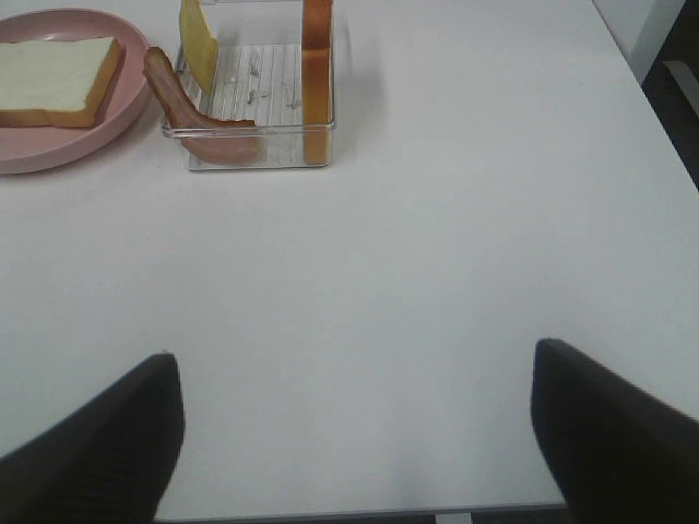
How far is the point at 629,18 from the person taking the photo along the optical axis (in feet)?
1.791

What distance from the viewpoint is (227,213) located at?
1.409 feet

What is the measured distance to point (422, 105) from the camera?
1.647ft

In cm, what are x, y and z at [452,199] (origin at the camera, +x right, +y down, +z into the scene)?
(8.3, -3.5, 43.7)

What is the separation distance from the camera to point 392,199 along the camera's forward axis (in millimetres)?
437

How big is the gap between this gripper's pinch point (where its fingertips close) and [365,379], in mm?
237

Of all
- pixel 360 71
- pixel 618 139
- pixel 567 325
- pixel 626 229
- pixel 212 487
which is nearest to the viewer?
pixel 212 487

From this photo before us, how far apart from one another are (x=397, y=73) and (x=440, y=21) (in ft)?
0.323

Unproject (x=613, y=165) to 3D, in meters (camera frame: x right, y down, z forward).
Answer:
(0.219, -0.064, 0.457)

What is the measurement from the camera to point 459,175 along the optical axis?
452mm

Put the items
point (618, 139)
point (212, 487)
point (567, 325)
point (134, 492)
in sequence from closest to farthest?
point (134, 492) → point (212, 487) → point (567, 325) → point (618, 139)

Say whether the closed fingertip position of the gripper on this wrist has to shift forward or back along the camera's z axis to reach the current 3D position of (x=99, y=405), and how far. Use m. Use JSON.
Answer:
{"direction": "back", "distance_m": 0.028}

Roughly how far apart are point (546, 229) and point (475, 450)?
0.589 ft

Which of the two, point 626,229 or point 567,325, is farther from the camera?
point 626,229

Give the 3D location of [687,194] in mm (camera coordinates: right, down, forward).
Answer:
(268, -38, 438)

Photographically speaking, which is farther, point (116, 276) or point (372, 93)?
point (372, 93)

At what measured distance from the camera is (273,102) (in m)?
0.504

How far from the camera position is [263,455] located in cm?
32.4

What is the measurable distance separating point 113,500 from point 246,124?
37.6 cm

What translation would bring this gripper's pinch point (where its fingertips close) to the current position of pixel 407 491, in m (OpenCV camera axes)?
(0.033, 0.110, 0.192)

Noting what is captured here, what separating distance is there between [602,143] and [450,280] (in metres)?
0.199

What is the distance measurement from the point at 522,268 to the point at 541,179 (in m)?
0.092

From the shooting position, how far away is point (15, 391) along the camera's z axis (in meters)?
0.347

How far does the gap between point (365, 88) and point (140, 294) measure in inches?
10.82

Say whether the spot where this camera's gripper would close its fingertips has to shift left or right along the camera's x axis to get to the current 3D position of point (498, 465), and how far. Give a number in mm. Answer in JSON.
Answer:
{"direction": "right", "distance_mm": 86}

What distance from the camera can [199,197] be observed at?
440mm

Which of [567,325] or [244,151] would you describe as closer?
[567,325]
